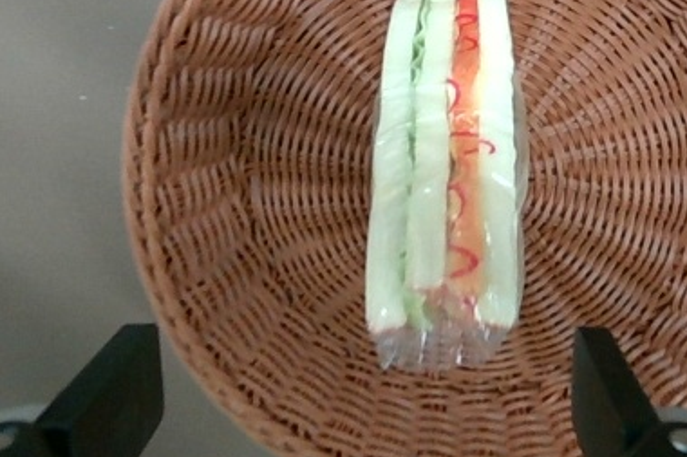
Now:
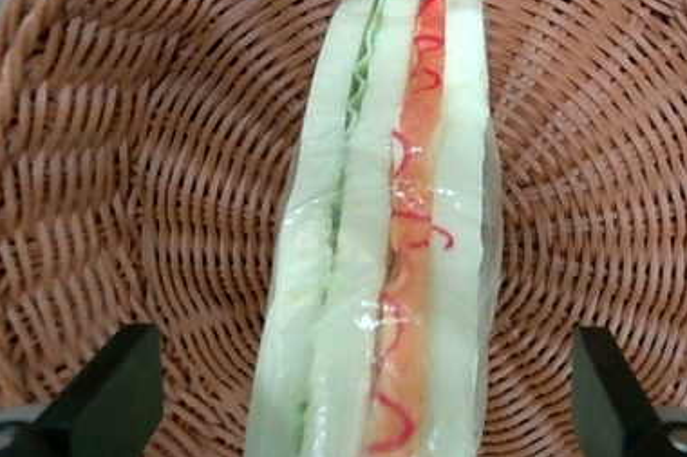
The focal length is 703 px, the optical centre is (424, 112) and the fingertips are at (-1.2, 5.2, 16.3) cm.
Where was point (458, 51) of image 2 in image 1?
[488, 24]
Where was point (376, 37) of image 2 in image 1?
[428, 17]
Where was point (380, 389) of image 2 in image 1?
[453, 239]
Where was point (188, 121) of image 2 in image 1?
[284, 94]
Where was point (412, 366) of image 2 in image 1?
[474, 225]
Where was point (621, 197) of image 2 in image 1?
[617, 130]
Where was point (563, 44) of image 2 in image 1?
[566, 16]
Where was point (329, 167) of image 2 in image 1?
[404, 106]
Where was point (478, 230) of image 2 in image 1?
[511, 139]
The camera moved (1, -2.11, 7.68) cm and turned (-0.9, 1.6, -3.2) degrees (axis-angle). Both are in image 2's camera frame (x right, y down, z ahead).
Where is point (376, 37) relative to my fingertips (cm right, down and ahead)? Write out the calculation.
Same point in image 1: (428, 17)
Lens distortion: small
Without the rotation = (428, 17) rotated by (0.9, -1.6, 3.2) degrees = (414, 6)
Shift in x = 414 − 376 = 38 px
Pixels from centre = 414 − 424 = -10 px
Depth = (focal length × move right − pixels from centre × move ahead) / shift = (703 × 1 − (-10) × 7.68) / 38 = (703 − (-76.8)) / 38 = 779.8 / 38 = 20.5 cm
Right of the camera = (x − centre x) × depth / focal length = (376 − 424) × 20.5 / 703 = -1.4 cm
Down from the camera = (y − centre y) × depth / focal length = (37 − 112) × 20.5 / 703 = -2.2 cm
Offset = (right, down, depth) − fingertips = (-1.4, -2.2, 20.5) − (-1.2, 5.2, 16.3) = (-0.2, -7.4, 4.2) cm
Between the fingers? no
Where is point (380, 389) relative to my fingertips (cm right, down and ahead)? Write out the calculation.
Same point in image 1: (453, 239)
Lens distortion: small
Without the rotation = (453, 239) rotated by (0.9, -1.6, 3.2) degrees = (427, 228)
Shift in y = 228 − 389 = -161 px
Pixels from centre = 228 − 112 = 116 px
Depth = (focal length × move down − pixels from centre × move ahead) / shift = (703 × (-2.11) − 116 × 7.68) / (-161) = (-1483.33 − 890.88) / (-161) = -2374.21 / (-161) = 14.7 cm
Right of the camera = (x − centre x) × depth / focal length = (380 − 424) × 14.7 / 703 = -0.9 cm
Down from the camera = (y − centre y) × depth / focal length = (389 − 112) × 14.7 / 703 = 5.8 cm
Offset = (right, down, depth) − fingertips = (-0.9, 5.8, 14.7) − (-1.2, 5.2, 16.3) = (0.3, 0.6, -1.6) cm
Between the fingers? yes
